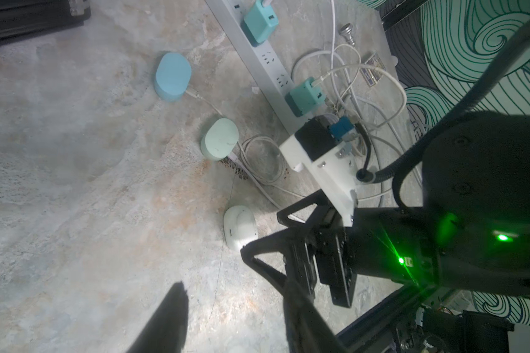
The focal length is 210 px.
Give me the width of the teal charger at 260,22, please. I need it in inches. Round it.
Around 2 in.
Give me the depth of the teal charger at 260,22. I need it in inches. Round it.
Around 12 in.
